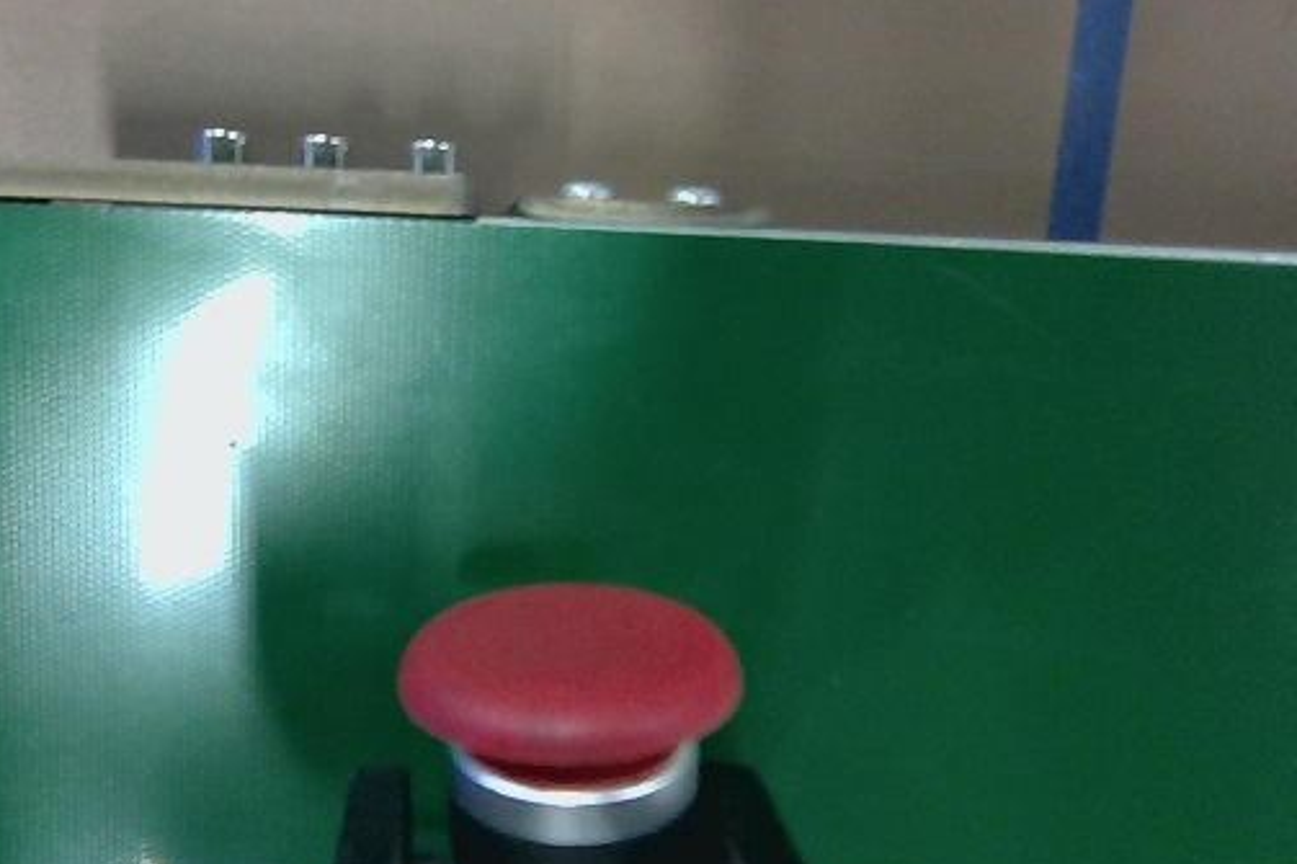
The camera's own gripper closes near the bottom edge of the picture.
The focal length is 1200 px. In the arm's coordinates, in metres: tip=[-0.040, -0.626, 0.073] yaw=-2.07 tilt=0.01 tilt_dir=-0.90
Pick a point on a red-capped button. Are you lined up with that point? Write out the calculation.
Red-capped button: at (571, 684)
Where the gripper would land: (571, 836)
Offset right in the image ≈ -0.001 m
Offset up in the image ≈ 0.028 m
Image right, in the arm's axes = (cos(yaw), sin(yaw)) = (cos(-2.07), sin(-2.07)) = (-0.479, -0.878)
Image up, in the arm's axes = (-sin(yaw), cos(yaw)) = (0.878, -0.479)
Move = offset right × image right + offset up × image up = -0.001 × (-0.479, -0.878) + 0.028 × (0.878, -0.479) = (0.025, -0.013) m
Goal = tip + move = (-0.040, -0.626) + (0.025, -0.013) = (-0.015, -0.639) m
Length of the move = √(0.025² + (-0.013)²) = 0.028 m
Lined up (within 0.02 m)? 0.028 ≥ 0.02, so no
